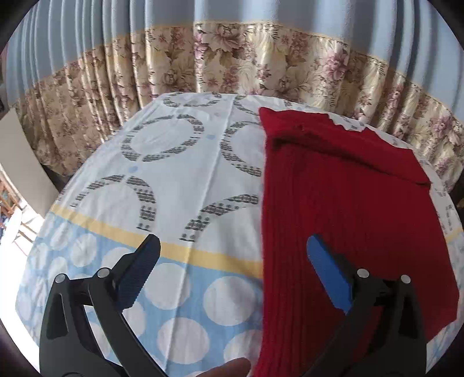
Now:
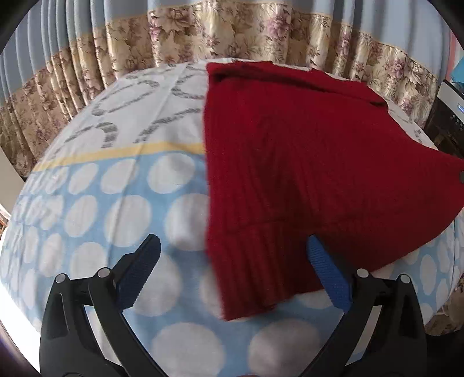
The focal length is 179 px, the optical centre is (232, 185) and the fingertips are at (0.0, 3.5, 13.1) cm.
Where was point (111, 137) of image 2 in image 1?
[149, 212]
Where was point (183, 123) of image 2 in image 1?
[239, 222]
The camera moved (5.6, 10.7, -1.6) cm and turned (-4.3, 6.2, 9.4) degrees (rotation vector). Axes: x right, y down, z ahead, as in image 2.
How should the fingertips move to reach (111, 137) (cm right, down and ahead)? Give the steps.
In image 1: (149, 212)
Lens distortion: too large to triangulate
Depth ≈ 20.6 cm
Right of the camera ≈ -17.3 cm
Down from the camera ≈ -7.0 cm
Offset = (right, down, depth) − fingertips = (-17.3, -7.0, 20.6) − (0.0, 3.5, 13.1) = (-17.3, -10.5, 7.5) cm
Between the fingers? no
